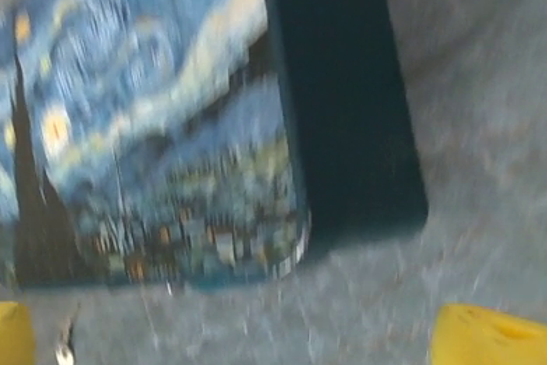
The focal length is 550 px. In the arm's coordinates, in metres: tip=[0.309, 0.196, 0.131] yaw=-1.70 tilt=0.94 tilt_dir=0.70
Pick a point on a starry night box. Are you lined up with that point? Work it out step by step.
Starry night box: at (155, 99)
Going straight down, the gripper lands at: (486, 263)
Offset right in the picture ≈ -0.069 m
Offset up in the picture ≈ 0.052 m
Picture right, in the arm's axes = (cos(yaw), sin(yaw)) = (cos(-1.70), sin(-1.70)) = (-0.129, -0.992)
Picture up, in the arm's axes = (-sin(yaw), cos(yaw)) = (0.992, -0.129)
Move = offset right * picture right + offset up * picture up = -0.069 * (-0.129, -0.992) + 0.052 * (0.992, -0.129) = (0.060, 0.062) m
New position = tip + move = (0.309, 0.196) + (0.060, 0.062) = (0.369, 0.258) m
Distance to move = sqrt(0.060^2 + 0.062^2) = 0.086 m
Lined up (within 0.02 m)? 0.086 >= 0.02, so no
